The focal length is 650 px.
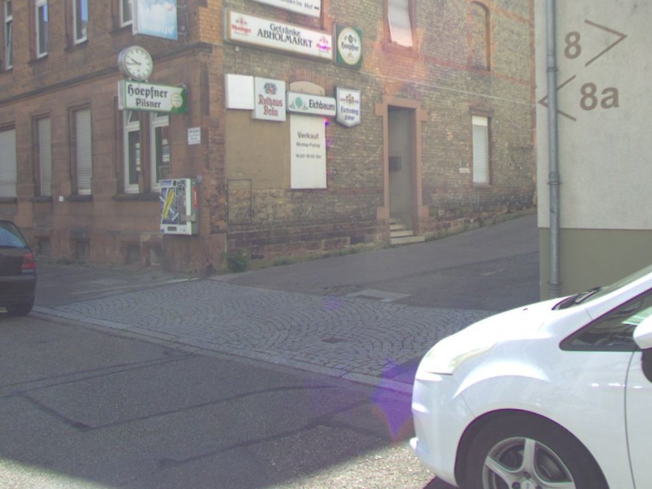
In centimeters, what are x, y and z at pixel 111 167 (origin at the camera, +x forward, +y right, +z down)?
(1420, -475, -167)

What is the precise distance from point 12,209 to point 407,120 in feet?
36.8

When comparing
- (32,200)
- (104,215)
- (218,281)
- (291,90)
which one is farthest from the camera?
(32,200)

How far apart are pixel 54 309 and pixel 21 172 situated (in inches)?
353

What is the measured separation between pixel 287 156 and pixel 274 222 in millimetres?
1395

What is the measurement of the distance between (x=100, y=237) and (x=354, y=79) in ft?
22.3

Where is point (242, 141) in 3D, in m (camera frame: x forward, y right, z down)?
(12.55, -1.63, -1.96)

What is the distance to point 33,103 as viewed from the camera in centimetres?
1673

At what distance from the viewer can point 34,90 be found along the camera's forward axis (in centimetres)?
1663

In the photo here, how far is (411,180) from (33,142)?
10.1 meters

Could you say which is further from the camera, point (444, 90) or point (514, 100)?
point (514, 100)

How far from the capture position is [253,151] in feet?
41.9

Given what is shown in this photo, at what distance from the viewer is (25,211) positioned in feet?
57.0

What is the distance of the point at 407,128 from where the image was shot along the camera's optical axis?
1705 centimetres

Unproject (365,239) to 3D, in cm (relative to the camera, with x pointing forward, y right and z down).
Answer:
(1533, 94, -12)

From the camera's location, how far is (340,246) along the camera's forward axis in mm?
14755

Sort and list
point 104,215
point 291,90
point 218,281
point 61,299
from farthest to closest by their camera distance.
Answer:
point 104,215 → point 291,90 → point 218,281 → point 61,299

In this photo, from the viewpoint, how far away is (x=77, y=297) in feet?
35.8

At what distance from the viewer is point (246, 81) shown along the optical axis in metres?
12.4

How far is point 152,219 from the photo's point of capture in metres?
13.2

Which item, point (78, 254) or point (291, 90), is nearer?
point (291, 90)

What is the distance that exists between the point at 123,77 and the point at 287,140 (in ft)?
12.4

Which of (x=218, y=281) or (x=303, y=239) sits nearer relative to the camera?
(x=218, y=281)
